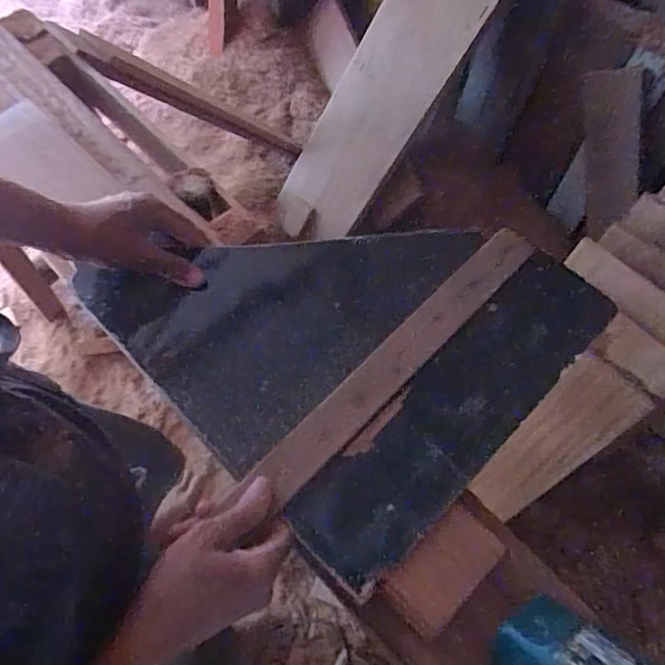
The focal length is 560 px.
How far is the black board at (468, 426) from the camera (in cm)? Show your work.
Opposite edges: (588, 282), (314, 558)
Real size: about 34.2 cm
Size in the image = sqrt((588 - 314)^2 + (558 - 282)^2) = 389 px
Distance = focal length * real size / size in the image = 560 * 34.2 / 389 = 49.2 cm
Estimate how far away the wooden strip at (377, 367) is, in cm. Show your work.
Opposite edges: (272, 483), (522, 239)
Real size: about 30.9 cm
Size in the image = sqrt((522 - 272)^2 + (483 - 239)^2) = 349 px
Distance = focal length * real size / size in the image = 560 * 30.9 / 349 = 49.6 cm
